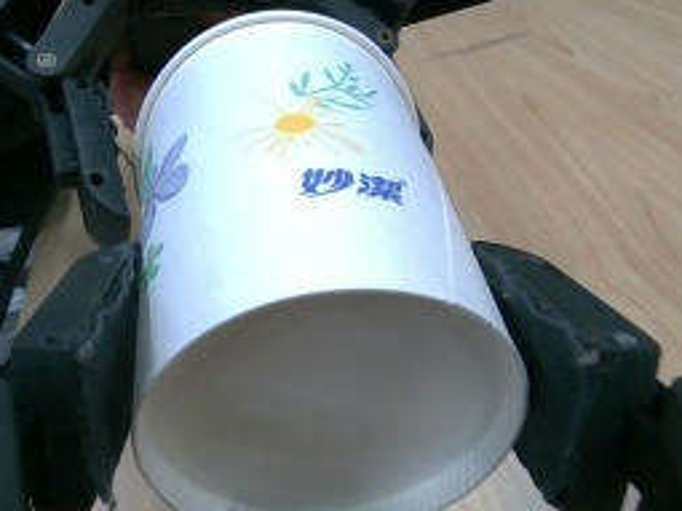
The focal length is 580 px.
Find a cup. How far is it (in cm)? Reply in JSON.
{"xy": [332, 378], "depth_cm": 7.3}
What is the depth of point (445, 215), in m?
0.08
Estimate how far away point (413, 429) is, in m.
0.08
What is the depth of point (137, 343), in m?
0.08
